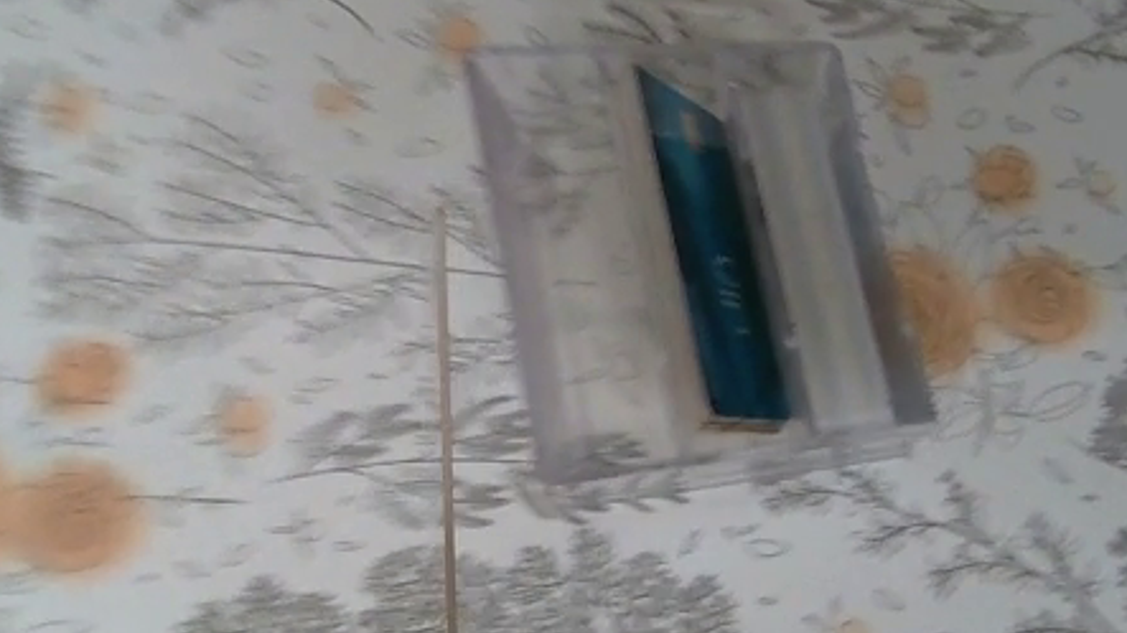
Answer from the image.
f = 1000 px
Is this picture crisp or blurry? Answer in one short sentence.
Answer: The picture is rather blurry, so fine details are hard to make out.
For a 0.76 cm opening, is the blue card at pixel (721, 263) narrow enough? Answer in JSON.
Answer: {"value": false}
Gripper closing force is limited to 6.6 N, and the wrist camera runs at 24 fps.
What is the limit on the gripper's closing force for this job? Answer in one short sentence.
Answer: The gripper's closing force is limited to 6.6 N.
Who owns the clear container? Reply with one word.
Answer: Unknown
what depth is the blue card at pixel (721, 263) at
Report lengths in cm. Answer in JSON.
Answer: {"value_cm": 23.3}
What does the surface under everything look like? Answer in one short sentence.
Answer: It is a pale surface patterned with grey branches and leaves and round orange shapes.
